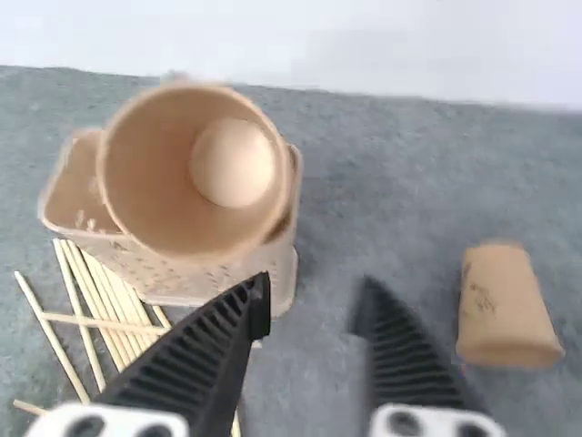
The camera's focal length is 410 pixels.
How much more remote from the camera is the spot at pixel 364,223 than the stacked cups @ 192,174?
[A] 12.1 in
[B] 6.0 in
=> [B]
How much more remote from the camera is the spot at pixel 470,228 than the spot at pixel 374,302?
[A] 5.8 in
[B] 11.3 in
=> [B]
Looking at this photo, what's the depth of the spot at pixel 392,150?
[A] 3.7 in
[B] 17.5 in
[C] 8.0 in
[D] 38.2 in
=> [B]
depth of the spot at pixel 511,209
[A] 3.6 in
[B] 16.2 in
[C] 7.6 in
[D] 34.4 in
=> [B]
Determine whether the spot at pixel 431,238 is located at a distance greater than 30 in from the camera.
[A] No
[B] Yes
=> [A]
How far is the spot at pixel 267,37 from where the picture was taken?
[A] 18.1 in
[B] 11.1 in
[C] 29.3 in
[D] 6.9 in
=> [A]
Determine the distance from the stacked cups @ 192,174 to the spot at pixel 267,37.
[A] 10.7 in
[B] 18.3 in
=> [A]
